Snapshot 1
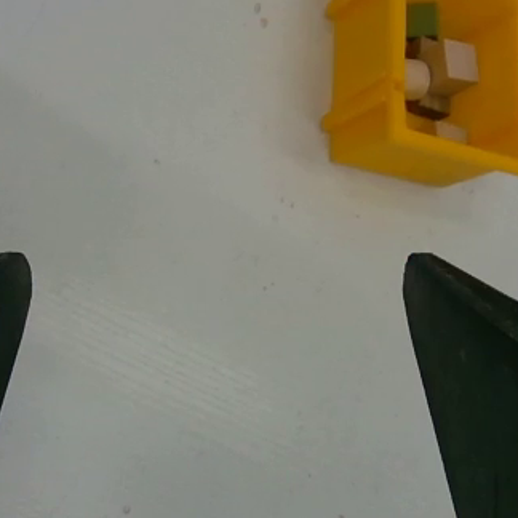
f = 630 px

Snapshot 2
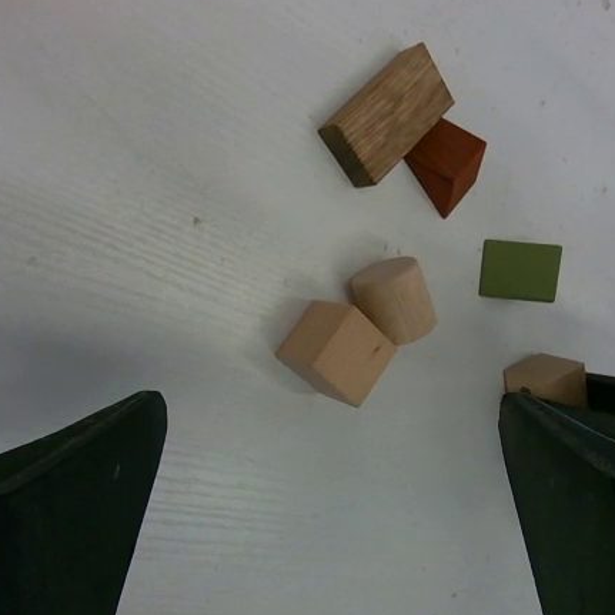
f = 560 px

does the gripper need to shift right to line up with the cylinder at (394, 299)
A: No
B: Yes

B: Yes

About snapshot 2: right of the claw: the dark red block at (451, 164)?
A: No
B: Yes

B: Yes

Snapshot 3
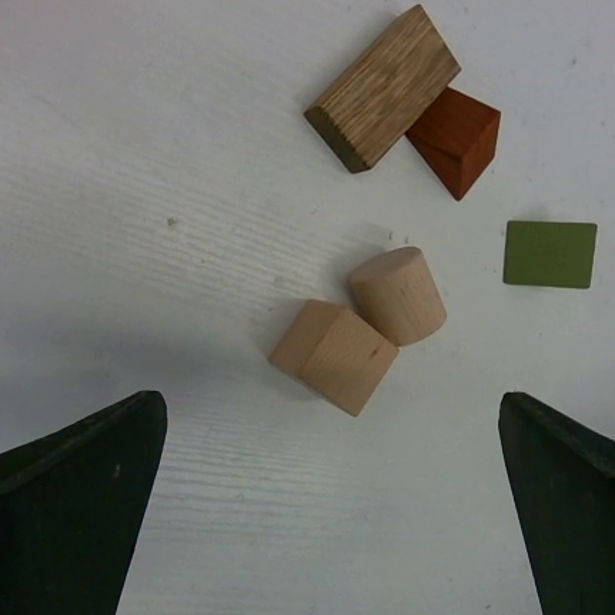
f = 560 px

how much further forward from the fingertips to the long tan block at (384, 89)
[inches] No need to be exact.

5 inches

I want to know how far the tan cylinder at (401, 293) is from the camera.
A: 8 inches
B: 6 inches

A: 8 inches

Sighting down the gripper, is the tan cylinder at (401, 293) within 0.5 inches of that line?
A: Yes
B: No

B: No

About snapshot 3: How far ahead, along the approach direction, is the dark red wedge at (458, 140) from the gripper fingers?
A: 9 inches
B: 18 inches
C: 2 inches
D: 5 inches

D: 5 inches

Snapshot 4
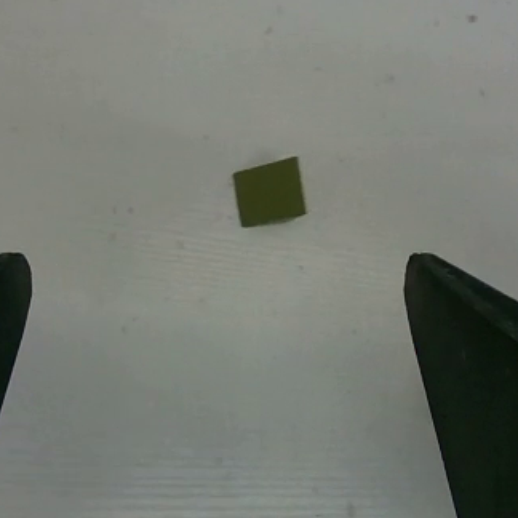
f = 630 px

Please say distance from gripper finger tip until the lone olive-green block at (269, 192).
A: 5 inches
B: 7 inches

B: 7 inches

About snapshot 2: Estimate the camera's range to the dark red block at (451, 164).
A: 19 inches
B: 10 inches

B: 10 inches

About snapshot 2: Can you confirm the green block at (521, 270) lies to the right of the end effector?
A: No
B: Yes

B: Yes

